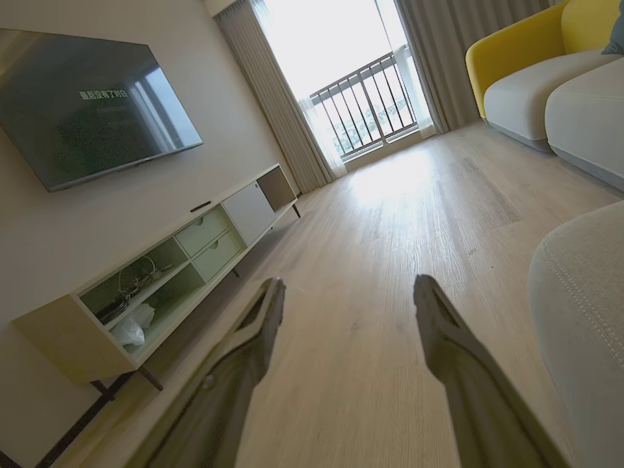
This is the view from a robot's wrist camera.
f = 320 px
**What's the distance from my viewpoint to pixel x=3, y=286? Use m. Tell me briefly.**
About 1.27 m from the camera.

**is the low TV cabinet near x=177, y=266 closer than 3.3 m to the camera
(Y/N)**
Y

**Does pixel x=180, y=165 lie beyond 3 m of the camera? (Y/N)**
N

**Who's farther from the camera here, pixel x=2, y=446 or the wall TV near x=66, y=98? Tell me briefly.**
Looks like the wall TV near x=66, y=98.

